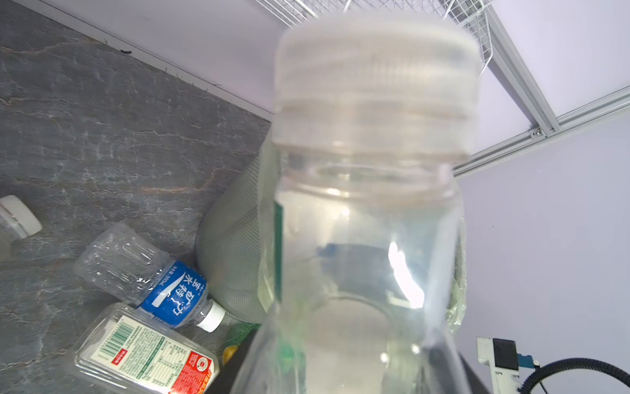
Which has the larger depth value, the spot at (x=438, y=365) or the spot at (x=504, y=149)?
Of the spot at (x=438, y=365) and the spot at (x=504, y=149), the one with the larger depth is the spot at (x=504, y=149).
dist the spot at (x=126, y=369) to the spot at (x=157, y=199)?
Straight-line distance, the spot at (x=126, y=369) to the spot at (x=157, y=199): 19.9 cm.
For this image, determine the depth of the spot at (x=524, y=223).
The distance from the camera to the spot at (x=524, y=223) is 61.8 cm.
